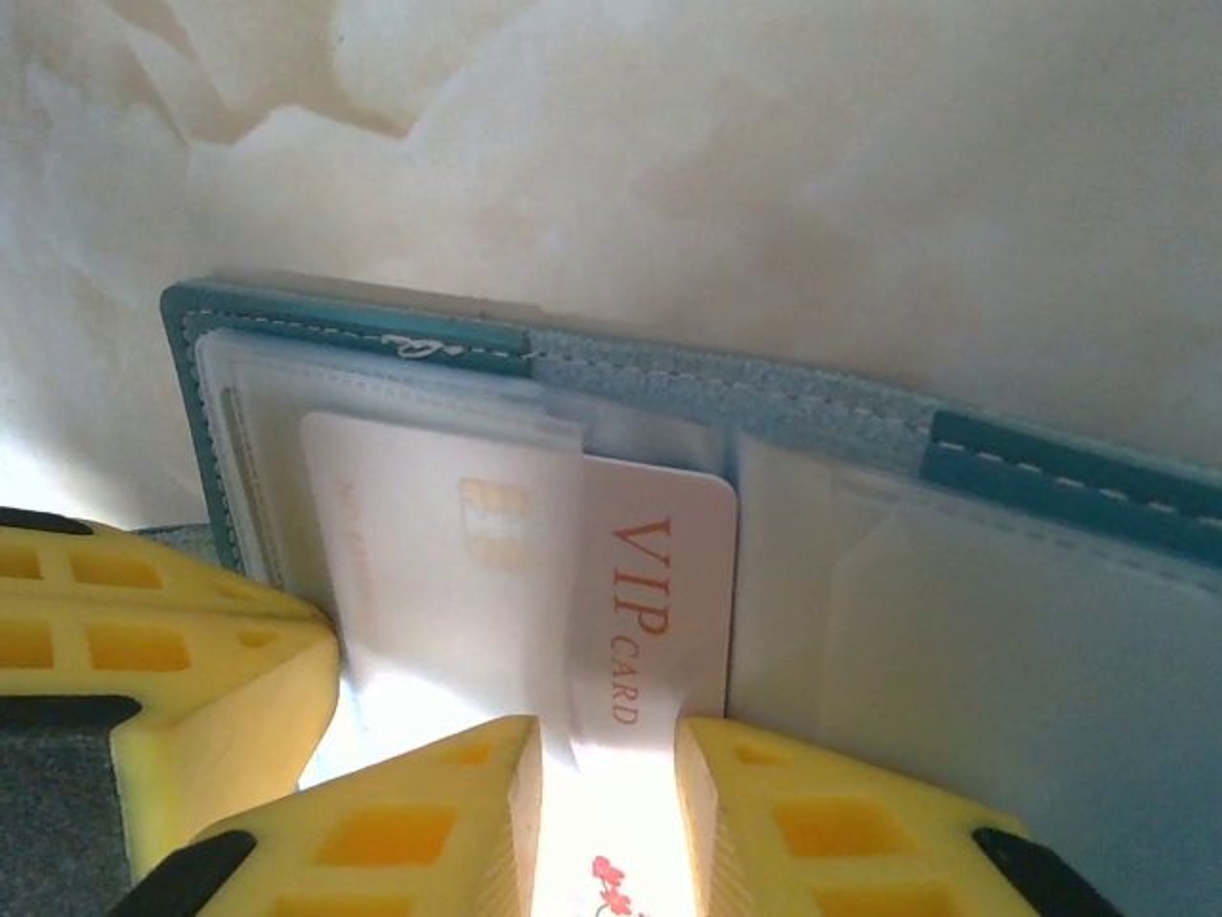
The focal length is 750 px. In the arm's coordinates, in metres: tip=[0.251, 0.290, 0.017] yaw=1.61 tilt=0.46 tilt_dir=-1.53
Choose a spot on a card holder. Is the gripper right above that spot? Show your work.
Card holder: at (978, 600)
Where the gripper would land: (627, 732)
Gap right in the picture ≈ 0.036 m
Gap up in the picture ≈ 0.030 m
Picture right, in the arm's axes = (cos(yaw), sin(yaw)) = (cos(1.61), sin(1.61)) = (-0.039, 0.999)
Picture up, in the arm's axes = (-sin(yaw), cos(yaw)) = (-0.999, -0.039)
Move = gap right × picture right + gap up × picture up = 0.036 × (-0.039, 0.999) + 0.030 × (-0.999, -0.039) = (-0.031, 0.035) m
New position = tip + move = (0.251, 0.290) + (-0.031, 0.035) = (0.220, 0.325) m
Length of the move = √((-0.031)² + 0.035²) = 0.047 m
Lined up (within 0.02 m)? 0.047 ≥ 0.02, so no
